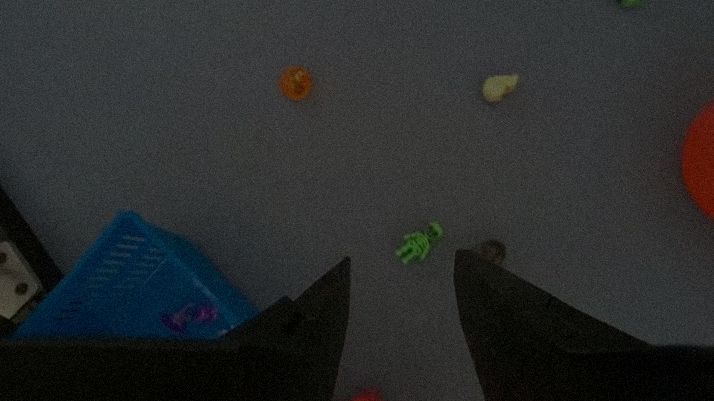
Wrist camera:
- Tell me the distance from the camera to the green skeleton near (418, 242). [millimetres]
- 240 mm from the camera.
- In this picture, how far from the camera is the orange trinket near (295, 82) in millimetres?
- It's roughly 263 mm from the lens.
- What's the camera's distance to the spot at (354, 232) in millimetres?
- About 258 mm from the camera.
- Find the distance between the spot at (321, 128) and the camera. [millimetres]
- I'd estimate 267 mm.
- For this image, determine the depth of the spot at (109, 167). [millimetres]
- The camera is 289 mm from the spot at (109, 167).
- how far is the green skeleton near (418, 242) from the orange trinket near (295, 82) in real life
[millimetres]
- It's about 145 mm.
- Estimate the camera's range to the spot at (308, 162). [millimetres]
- That's 267 mm.
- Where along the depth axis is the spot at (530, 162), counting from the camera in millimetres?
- Its depth is about 245 mm.
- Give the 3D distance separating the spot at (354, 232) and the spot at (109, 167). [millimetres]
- 206 mm or so.
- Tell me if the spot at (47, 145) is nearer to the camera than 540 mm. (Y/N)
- Y
